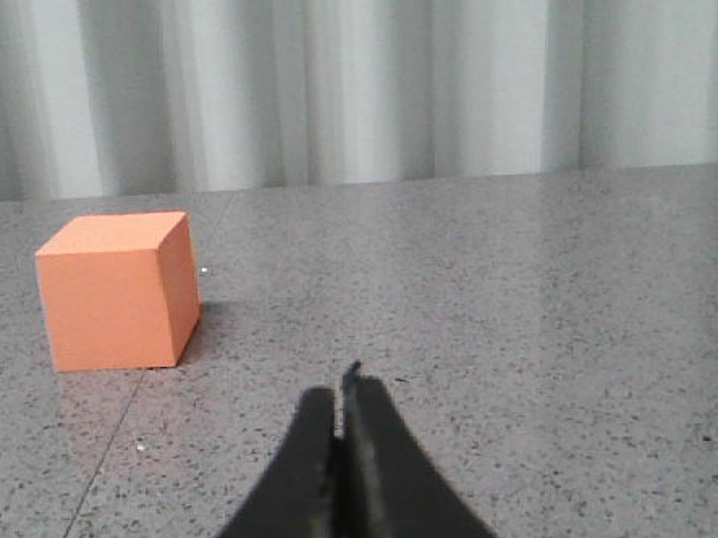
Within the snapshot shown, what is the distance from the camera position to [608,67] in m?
0.72

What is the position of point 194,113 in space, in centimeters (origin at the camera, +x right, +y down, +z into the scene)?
(-14.7, -13.9, 70.1)

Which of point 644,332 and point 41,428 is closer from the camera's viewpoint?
point 41,428

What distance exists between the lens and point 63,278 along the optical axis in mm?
378

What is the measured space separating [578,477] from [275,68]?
0.49 meters

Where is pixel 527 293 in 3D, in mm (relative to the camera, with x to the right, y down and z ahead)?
(96, 14, 459)

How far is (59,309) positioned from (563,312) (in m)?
0.26

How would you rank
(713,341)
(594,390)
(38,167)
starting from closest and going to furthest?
1. (594,390)
2. (713,341)
3. (38,167)

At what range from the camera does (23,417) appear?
355mm

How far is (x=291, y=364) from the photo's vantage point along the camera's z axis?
1.281ft

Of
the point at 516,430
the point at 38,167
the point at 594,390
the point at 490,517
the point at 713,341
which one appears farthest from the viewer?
the point at 38,167

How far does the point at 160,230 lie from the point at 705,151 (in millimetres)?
527

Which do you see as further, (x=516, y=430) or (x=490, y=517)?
(x=516, y=430)

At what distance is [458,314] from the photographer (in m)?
0.43

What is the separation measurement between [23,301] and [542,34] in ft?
1.50

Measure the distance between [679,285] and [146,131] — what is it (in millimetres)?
462

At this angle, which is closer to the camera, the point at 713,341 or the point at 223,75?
the point at 713,341

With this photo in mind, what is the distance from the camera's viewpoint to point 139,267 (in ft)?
1.24

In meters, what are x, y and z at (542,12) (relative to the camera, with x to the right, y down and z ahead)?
(0.153, -0.214, 0.660)

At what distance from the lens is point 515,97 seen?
698 mm

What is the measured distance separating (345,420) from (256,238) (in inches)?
18.93

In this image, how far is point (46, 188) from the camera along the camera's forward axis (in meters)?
0.71

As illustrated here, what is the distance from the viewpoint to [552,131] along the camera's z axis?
2.326 ft
